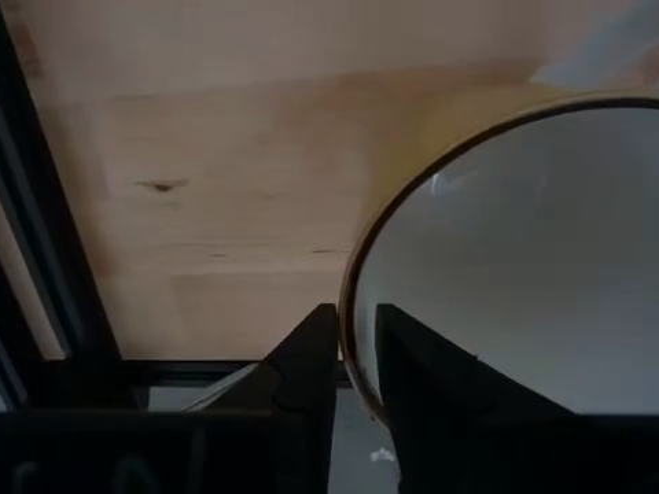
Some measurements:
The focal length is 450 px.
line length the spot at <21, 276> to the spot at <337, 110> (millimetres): 208
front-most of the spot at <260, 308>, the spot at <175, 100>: spot at <175, 100>
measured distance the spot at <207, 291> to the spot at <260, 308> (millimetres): 32
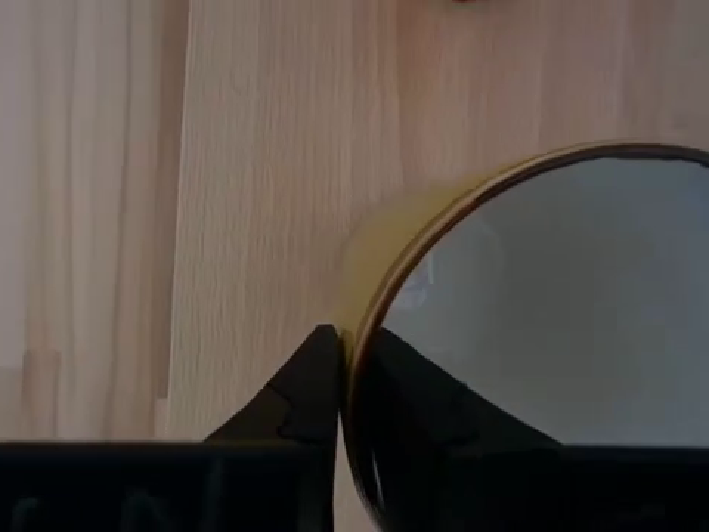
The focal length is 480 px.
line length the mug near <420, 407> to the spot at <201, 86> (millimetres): 167
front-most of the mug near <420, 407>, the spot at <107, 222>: mug near <420, 407>
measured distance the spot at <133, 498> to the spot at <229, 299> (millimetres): 166
